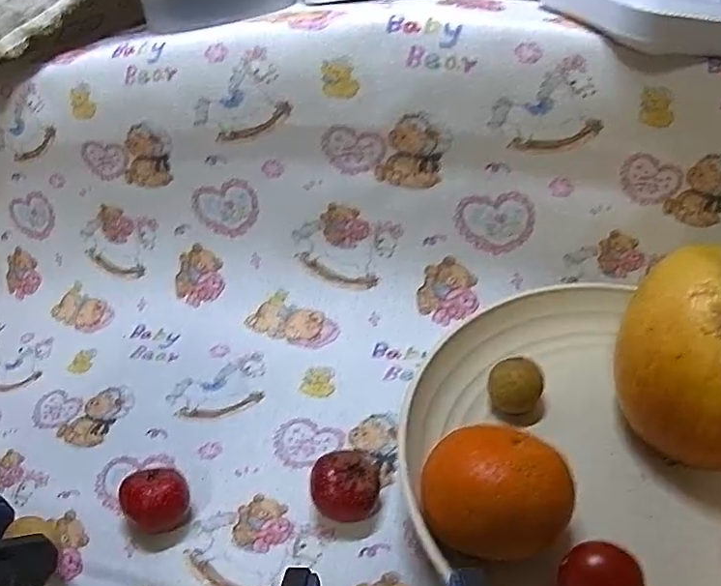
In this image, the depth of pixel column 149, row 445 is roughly 0.239 m.
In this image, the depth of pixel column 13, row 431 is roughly 0.251 m.
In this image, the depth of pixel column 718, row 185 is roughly 0.229 m.
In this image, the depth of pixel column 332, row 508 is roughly 0.193 m.
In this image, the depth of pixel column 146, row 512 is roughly 0.190 m.
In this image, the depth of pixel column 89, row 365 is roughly 0.286 m.
